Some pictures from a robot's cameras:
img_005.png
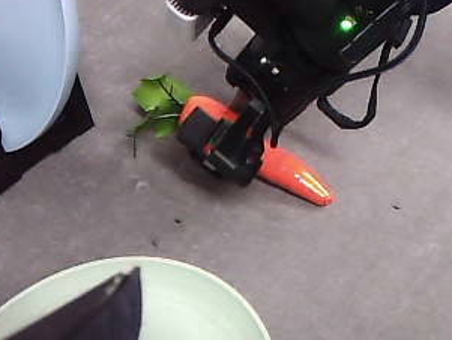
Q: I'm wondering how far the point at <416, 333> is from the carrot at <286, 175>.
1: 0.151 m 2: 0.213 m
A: 1
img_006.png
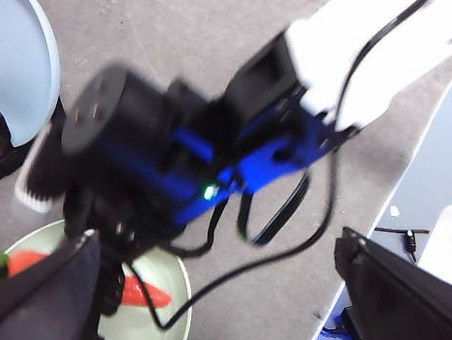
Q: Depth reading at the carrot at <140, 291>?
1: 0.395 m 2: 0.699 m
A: 1
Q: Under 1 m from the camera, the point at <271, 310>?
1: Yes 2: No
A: 1
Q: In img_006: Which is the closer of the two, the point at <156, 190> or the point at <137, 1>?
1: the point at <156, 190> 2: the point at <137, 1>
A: 1
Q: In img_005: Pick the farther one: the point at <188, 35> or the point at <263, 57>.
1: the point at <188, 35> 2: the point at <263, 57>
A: 1
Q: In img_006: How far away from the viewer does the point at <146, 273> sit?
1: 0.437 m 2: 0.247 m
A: 1
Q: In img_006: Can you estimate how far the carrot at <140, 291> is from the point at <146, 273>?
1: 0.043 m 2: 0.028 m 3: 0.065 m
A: 1
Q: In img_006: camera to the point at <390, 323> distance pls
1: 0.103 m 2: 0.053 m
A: 1
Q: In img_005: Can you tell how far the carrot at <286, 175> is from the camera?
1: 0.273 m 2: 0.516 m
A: 2
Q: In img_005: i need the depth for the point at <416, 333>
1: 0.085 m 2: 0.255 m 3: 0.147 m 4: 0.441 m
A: 4
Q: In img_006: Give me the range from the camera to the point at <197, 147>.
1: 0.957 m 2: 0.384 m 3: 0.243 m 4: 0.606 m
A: 3
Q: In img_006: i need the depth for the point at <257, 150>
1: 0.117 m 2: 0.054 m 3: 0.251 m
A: 3
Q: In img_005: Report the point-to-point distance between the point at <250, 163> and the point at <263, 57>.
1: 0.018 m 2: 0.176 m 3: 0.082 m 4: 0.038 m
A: 3
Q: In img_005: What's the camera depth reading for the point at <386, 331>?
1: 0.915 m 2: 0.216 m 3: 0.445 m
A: 3
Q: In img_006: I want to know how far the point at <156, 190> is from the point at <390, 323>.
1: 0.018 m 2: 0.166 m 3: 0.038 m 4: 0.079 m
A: 2
